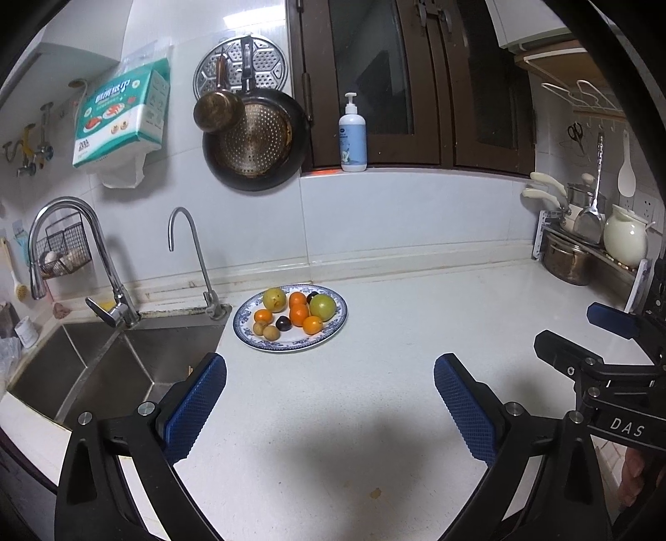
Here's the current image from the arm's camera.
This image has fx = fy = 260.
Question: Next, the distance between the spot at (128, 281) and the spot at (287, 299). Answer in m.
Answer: About 0.490 meters.

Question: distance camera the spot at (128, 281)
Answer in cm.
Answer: About 57.0 centimeters.

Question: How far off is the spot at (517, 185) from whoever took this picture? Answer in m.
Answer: About 0.551 meters.

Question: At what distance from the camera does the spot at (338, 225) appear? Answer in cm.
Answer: About 57.1 centimeters.

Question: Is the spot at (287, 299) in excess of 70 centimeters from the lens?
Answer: No.

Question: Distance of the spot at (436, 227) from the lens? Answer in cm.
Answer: About 59.4 centimeters.

